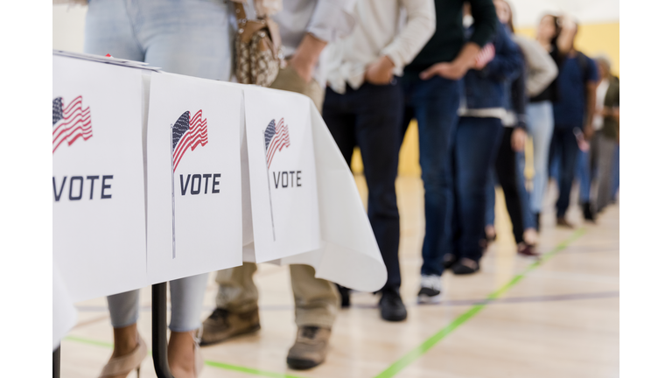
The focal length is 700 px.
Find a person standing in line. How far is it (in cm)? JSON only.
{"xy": [482, 150], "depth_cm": 354.0}
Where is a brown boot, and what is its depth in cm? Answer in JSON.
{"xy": [228, 325], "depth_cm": 245.0}
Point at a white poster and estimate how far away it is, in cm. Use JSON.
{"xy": [97, 178], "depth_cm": 138.1}
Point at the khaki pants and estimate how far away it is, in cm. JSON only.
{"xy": [303, 277], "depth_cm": 233.9}
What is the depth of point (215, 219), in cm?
155.8
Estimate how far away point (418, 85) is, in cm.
308.9
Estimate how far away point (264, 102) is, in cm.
168.0
